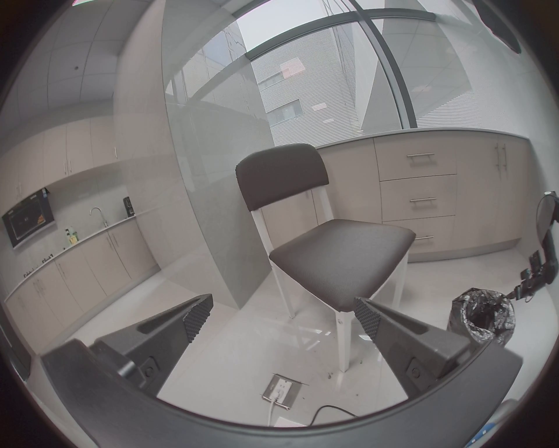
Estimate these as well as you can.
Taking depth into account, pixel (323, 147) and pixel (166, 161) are 815mm apart.
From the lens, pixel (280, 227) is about 1048mm away.
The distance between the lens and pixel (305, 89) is 1053mm.
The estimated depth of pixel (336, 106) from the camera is 1035mm.
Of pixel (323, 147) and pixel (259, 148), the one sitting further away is pixel (259, 148).
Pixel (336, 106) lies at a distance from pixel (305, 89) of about 323mm.
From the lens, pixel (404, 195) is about 637mm away.
